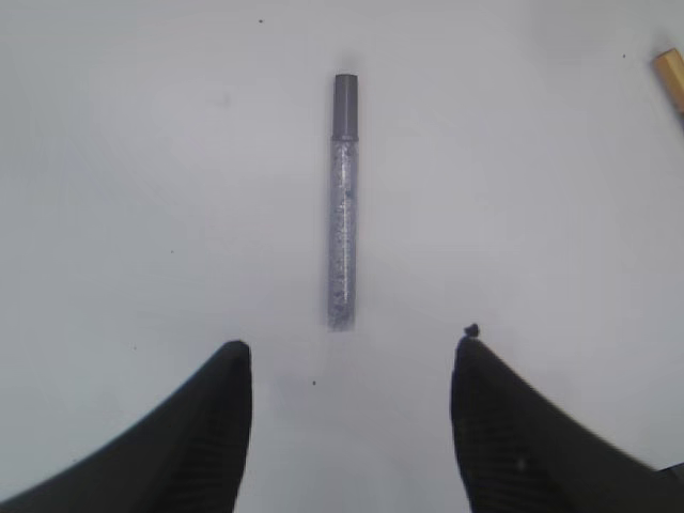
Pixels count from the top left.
I want to know how far the silver stick at [342, 204] is from the camera. I need it in centimeters. 26.3
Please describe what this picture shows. A slender grey item with a darker cap-like end lies on a pale, speckled surface, with two dark gripper fingers at the bottom and part of a tan-tipped item at the upper right.
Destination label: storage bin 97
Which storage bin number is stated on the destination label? Bin 97.
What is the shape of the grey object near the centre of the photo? It is long, narrow and straight, like a slim rod.
Say the depth of the surface at [118, 44]. I need it in centimeters. 25.6
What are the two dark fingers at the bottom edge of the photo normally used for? Gripping and holding objects.
